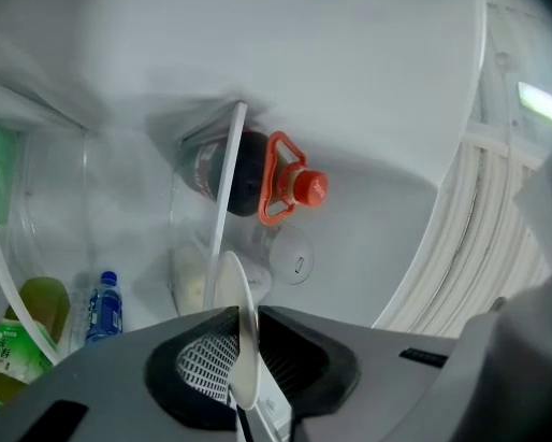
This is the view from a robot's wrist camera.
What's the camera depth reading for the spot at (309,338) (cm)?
6.5 centimetres
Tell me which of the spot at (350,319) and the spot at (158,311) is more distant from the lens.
the spot at (158,311)
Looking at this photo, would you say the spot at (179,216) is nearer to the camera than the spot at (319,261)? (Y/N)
N
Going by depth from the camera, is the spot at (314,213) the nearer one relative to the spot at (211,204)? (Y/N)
Y
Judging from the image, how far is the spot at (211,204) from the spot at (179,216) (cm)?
8.7 centimetres
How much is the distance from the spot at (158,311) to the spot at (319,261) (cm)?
39.0 centimetres
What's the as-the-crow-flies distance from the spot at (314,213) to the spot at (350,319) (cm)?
20.7 centimetres
